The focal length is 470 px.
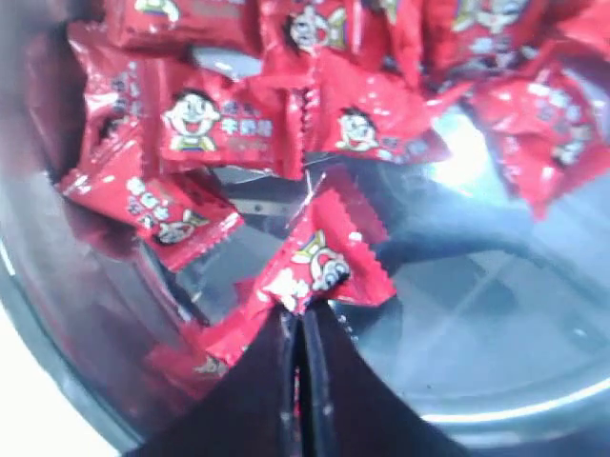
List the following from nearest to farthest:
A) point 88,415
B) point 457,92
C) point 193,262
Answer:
point 457,92 < point 88,415 < point 193,262

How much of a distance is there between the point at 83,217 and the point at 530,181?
0.119 metres

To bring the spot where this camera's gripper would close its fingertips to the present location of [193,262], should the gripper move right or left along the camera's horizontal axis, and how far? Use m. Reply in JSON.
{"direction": "left", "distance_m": 0.034}

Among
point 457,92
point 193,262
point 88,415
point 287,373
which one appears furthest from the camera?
point 193,262

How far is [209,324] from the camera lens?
0.145m

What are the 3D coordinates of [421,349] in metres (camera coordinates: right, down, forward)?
(0.037, 0.044, 0.147)

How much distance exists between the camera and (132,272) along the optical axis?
14.5 cm

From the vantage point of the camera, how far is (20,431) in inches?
6.96

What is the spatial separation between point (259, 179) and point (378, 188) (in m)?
0.035

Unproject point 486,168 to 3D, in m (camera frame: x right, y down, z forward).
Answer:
(0.050, -0.011, 0.128)

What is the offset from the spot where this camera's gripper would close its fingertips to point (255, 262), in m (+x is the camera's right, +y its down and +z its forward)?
(-0.014, -0.015, 0.028)

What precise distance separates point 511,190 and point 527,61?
0.122 ft

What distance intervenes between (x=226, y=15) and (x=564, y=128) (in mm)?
83

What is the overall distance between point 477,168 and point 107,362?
0.377ft

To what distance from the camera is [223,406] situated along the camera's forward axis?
7.1cm

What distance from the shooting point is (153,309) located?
0.478ft

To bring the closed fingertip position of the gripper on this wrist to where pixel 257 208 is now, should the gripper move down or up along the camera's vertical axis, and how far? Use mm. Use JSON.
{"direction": "up", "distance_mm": 32}

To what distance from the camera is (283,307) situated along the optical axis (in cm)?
10.9

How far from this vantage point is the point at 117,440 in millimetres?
128

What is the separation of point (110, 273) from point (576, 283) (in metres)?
0.135

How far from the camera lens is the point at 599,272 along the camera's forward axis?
0.133 meters

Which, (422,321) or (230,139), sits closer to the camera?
(230,139)

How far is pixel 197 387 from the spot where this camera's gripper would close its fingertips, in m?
0.045

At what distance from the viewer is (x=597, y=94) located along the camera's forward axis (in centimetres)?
11.7

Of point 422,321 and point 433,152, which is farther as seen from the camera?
point 422,321

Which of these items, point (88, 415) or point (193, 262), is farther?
point (193, 262)

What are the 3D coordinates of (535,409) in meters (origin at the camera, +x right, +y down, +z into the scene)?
(0.071, 0.062, 0.146)
